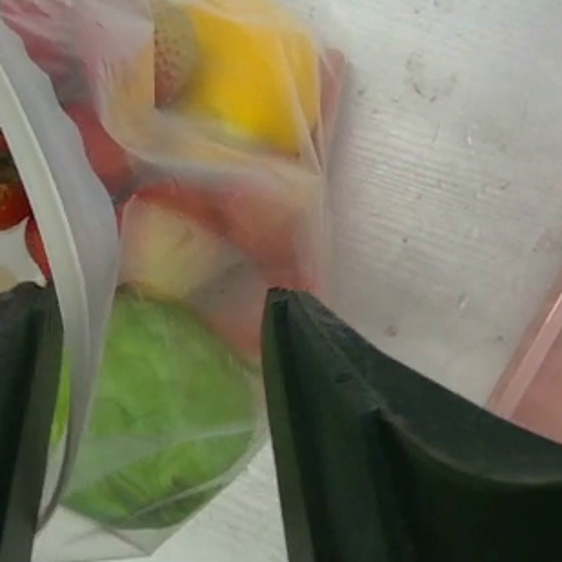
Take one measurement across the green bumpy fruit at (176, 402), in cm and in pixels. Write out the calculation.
Real size ≈ 6.1 cm
Endpoints: (145, 527), (198, 319)
Size in the image = √((198 − 145)² + (527 − 319)²) = 215 px
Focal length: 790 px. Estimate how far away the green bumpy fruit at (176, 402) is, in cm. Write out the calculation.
Distance = focal length × real size / size in the image = 790 × 6.1 / 215 = 22.4 cm
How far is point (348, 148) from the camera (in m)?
0.354
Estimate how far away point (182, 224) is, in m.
0.239
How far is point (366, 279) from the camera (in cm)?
34.5
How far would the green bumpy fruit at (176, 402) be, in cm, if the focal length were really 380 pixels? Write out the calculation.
Distance = focal length × real size / size in the image = 380 × 6.1 / 215 = 10.8 cm
